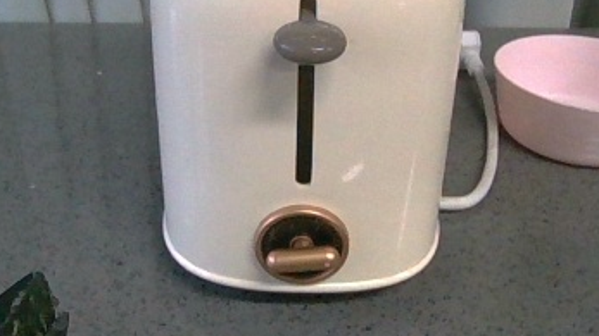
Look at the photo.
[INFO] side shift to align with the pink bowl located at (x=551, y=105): 15.4 centimeters right.
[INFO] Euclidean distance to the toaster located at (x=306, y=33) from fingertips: 13.4 centimeters.
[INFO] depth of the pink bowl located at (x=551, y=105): 39.5 centimeters.
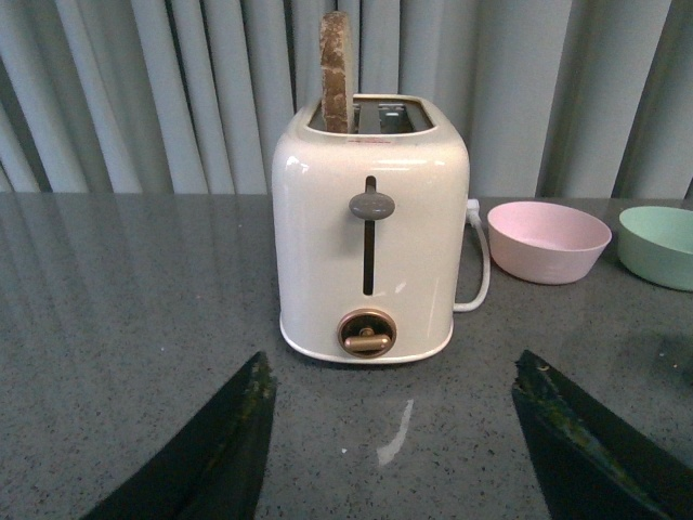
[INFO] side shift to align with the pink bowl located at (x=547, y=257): 17.3 centimeters right.
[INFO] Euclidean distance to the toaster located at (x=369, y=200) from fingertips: 13.1 centimeters.
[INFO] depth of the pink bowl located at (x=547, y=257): 38.9 centimeters.
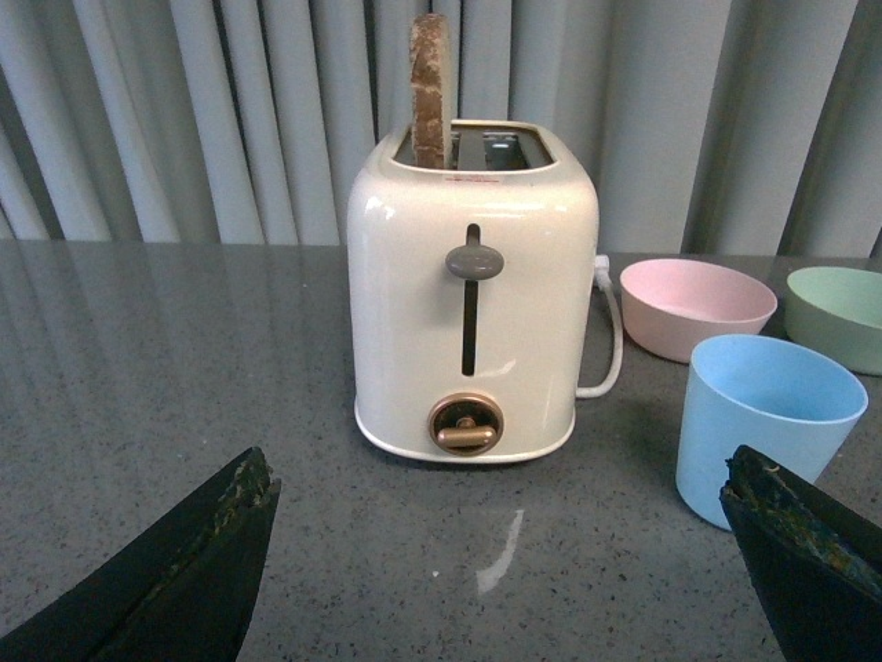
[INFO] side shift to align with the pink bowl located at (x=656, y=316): 14.9 centimeters right.
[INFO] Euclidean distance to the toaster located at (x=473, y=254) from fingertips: 13.7 centimeters.
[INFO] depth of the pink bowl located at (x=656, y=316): 40.1 centimeters.
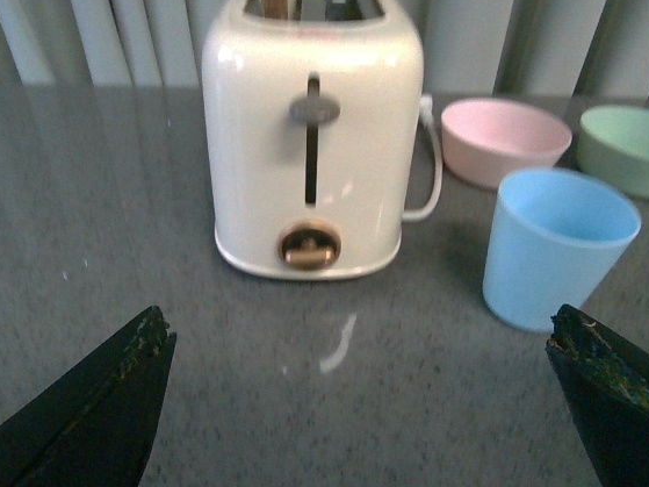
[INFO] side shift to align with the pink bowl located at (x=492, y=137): 18.2 centimeters right.
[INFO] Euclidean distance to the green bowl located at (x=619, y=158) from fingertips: 40.3 centimeters.
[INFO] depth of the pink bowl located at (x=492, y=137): 48.3 centimeters.
